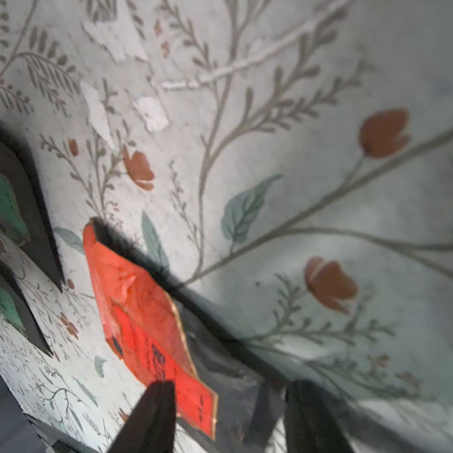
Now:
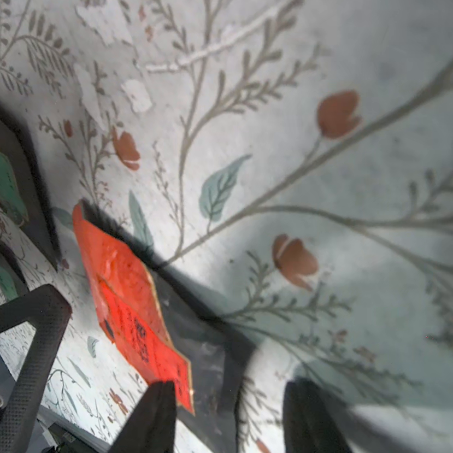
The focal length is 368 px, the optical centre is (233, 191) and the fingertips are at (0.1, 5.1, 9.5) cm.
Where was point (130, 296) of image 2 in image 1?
[150, 324]
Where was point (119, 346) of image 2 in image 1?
[129, 364]
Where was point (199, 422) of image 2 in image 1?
[219, 447]
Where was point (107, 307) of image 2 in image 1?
[119, 328]
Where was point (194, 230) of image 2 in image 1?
[215, 251]
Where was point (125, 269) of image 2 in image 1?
[145, 296]
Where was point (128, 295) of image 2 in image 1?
[148, 323]
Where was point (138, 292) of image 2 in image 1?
[160, 321]
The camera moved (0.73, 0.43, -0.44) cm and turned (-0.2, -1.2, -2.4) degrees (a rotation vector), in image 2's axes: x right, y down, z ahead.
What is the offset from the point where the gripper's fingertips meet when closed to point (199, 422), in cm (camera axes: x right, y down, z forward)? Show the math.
Same point in image 1: (219, 447)
Lens distortion: small
Without the rotation = (219, 447) rotated by (0.2, 1.2, 2.4) degrees = (216, 444)
Parallax in y = 444 - 422 = 22 px
Pixels from centre = 444 - 191 = 253 px
Depth = (focal length * move down - pixels from centre * move ahead) / parallax = (368 * 0.43 - 253 * (-0.44)) / 22 = (158.24 - (-111.32)) / 22 = 269.56 / 22 = 12.3 cm
Right of the camera ~ -1.1 cm
Down from the camera ~ 7.3 cm
From the fingertips = (right, down, depth) - fingertips = (-1.1, 7.3, 12.3) - (0.1, 5.1, 9.5) = (-1.2, 2.2, 2.8) cm
Between the fingers? no
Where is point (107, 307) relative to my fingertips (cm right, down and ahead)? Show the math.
Same point in image 1: (119, 328)
Lens distortion: small
Without the rotation = (119, 328) rotated by (0.2, 1.2, 2.4) degrees = (122, 321)
Parallax in x = 122 - 107 = 15 px
Pixels from centre = 122 - 233 = -111 px
Depth = (focal length * move right - pixels from centre * move ahead) / parallax = (368 * 0.73 - (-111) * (-0.44)) / 15 = (268.64 - 48.84) / 15 = 219.8 / 15 = 14.7 cm
Right of the camera ~ -5.0 cm
Down from the camera ~ 4.3 cm
From the fingertips = (right, down, depth) - fingertips = (-5.0, 4.3, 14.7) - (0.1, 5.1, 9.5) = (-5.1, -0.8, 5.2) cm
Between the fingers? no
